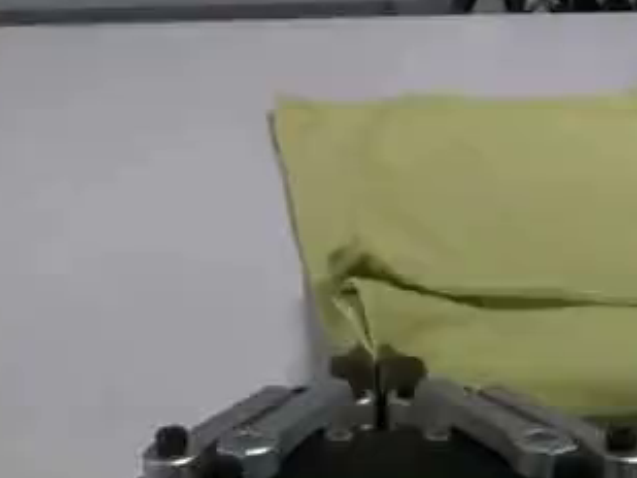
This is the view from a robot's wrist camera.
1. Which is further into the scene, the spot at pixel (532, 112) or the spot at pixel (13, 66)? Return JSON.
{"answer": "spot at pixel (13, 66)"}
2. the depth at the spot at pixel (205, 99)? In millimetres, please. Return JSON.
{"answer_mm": 486}
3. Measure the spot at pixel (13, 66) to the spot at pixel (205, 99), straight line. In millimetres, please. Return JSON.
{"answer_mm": 172}
